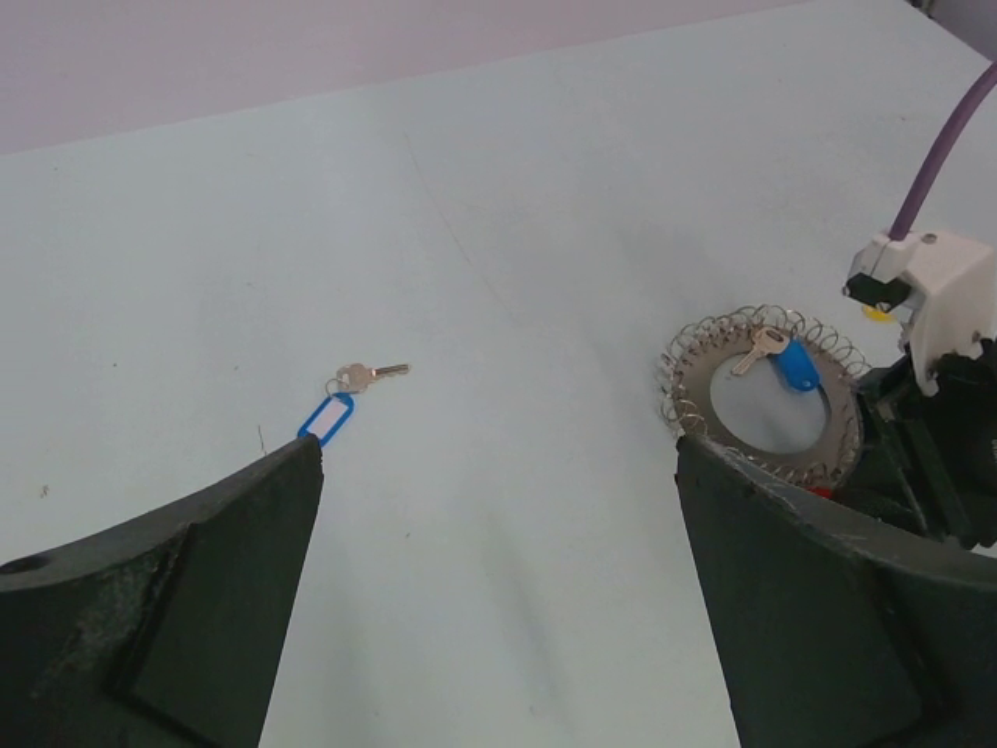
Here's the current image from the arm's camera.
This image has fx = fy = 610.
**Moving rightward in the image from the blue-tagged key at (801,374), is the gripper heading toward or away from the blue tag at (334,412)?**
Away from

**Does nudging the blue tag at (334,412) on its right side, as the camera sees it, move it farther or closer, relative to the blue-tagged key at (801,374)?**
Farther

